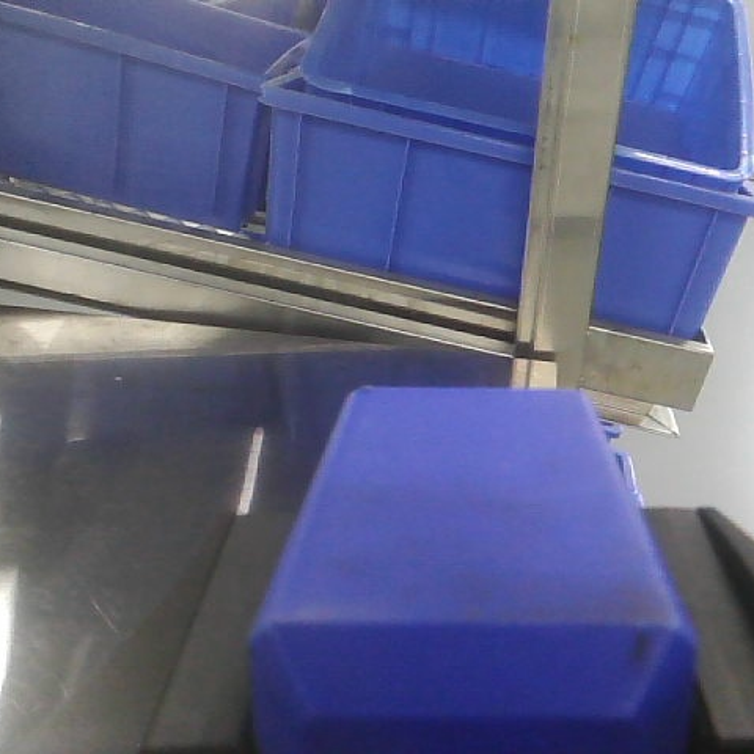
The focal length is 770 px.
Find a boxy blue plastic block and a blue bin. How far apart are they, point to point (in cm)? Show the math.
Boxy blue plastic block: at (472, 597), depth ≈ 7.3 cm
Blue bin: at (118, 101), depth ≈ 75.9 cm
Gap in the image plane ≈ 43.1 cm
Depth gap = 75.9 - 7.3 = 68.6 cm
Distance = √(gap in the image plane² + depth gap²) = √(43.1² + 68.6²) = 81.0 cm
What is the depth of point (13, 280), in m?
0.717
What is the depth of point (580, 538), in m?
0.081
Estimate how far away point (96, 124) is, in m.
0.769
